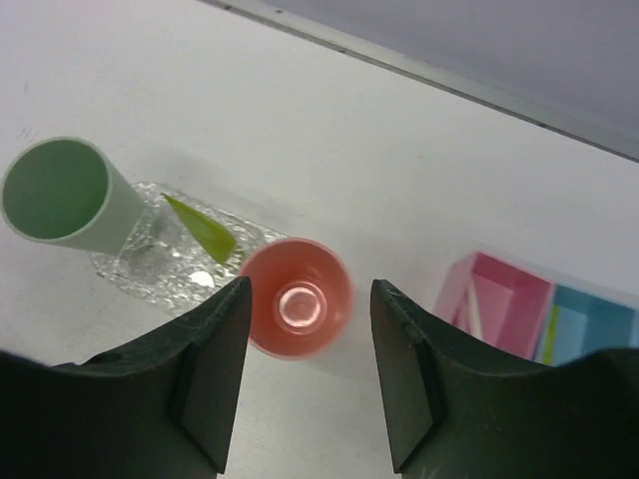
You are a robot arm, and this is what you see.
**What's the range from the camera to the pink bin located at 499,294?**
Estimated at 40.8 centimeters.

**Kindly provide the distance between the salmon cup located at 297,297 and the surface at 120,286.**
Looks like 18.8 centimeters.

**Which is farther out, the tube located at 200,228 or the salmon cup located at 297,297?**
The salmon cup lies farther out.

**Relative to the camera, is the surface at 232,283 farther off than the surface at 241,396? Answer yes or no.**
No.

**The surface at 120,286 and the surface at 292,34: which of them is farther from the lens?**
Probably the surface at 292,34.

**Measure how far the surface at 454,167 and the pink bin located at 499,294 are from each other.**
roughly 14.8 centimeters

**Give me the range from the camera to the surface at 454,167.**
It's 44.3 centimeters away.

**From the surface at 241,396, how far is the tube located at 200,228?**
They're about 19.3 centimeters apart.

